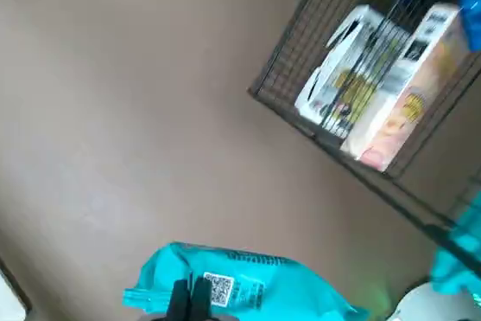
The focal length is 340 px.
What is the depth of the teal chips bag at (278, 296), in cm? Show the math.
Actual span ~ 11.5 cm
Opposite edges: (139, 273), (367, 311)
Span in the image = sqrt((367 - 139)**2 + (311 - 273)**2) = 231 px
Distance = focal length * actual span / span in the image = 340 * 11.5 / 231 = 16.9 cm
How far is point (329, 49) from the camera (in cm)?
47.8
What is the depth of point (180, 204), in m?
0.589
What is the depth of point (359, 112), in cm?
47.0
